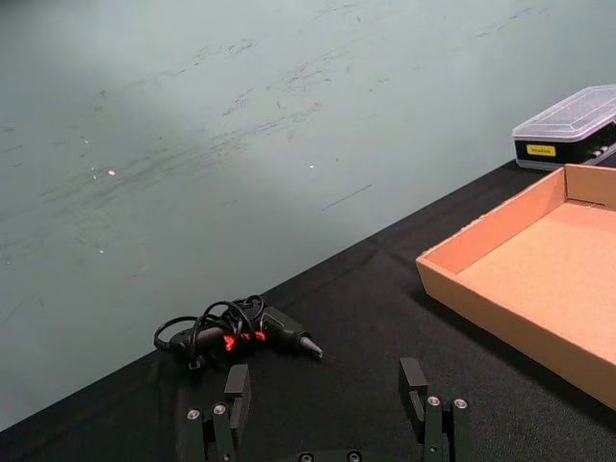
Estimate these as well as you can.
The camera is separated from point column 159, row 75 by 0.601 metres.
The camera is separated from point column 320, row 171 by 0.729 metres.
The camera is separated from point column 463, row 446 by 0.131 metres.
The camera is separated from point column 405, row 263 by 0.407 metres.
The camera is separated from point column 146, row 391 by 0.371 metres.
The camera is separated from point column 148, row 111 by 0.610 metres.
